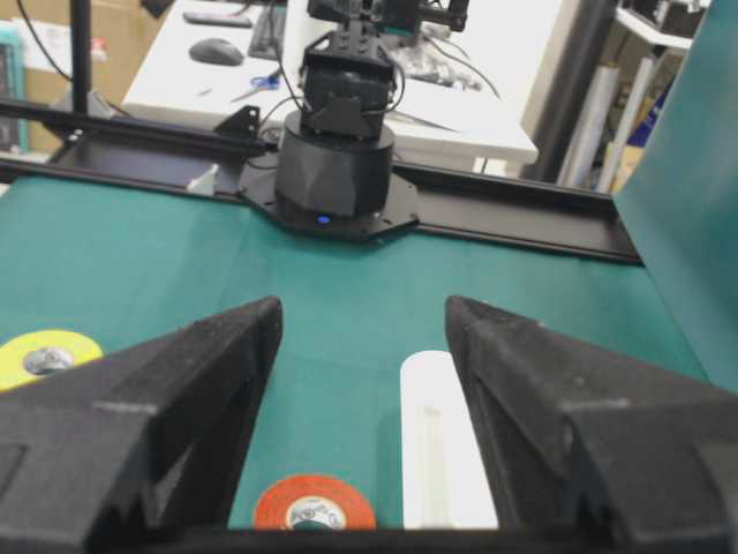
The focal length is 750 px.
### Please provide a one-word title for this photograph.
Workspace

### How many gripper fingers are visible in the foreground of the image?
There are two gripper fingers visible in the foreground.

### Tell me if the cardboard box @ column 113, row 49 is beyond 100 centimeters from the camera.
Yes.

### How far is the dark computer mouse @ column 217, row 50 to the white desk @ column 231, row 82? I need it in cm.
12.6 centimeters.

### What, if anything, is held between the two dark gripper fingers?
Nothing

